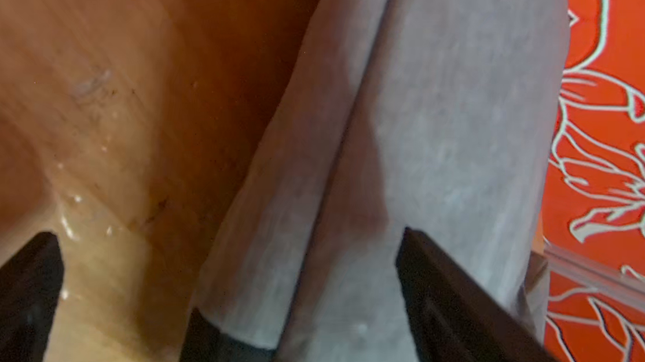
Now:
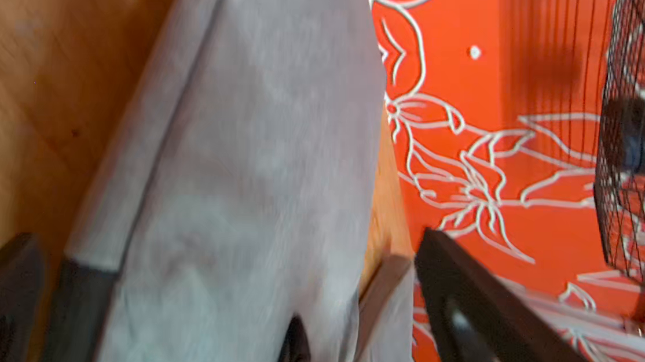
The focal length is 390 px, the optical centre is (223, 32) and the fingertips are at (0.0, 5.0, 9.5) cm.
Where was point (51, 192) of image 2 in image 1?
[136, 283]
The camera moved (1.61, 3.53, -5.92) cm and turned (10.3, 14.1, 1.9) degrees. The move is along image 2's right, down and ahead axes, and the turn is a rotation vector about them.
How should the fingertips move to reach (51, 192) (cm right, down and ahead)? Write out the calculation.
Match in image 1: (136, 283)
Lens distortion: small
With the camera's turn undone = (136, 283) rotated by (-10.3, -14.1, -1.9) degrees = (15, 436)
Shift in y = 436 − 192 = 244 px
Pixels from centre = 436 − 32 = 404 px
Depth = (focal length × move down − pixels from centre × move ahead) ÷ shift = (390 × 3.53 − 404 × (-5.92)) ÷ 244 = (1376.7 − (-2391.68)) ÷ 244 = 3768.38 ÷ 244 = 15.4 cm
Right of the camera ≈ -6.9 cm
Down from the camera ≈ 6.0 cm
Offset = (right, down, depth) − fingertips = (-6.9, 6.0, 15.4) − (0.0, 5.0, 9.5) = (-6.9, 1.0, 5.9) cm
If I closed now, would that point be between the fingertips? no
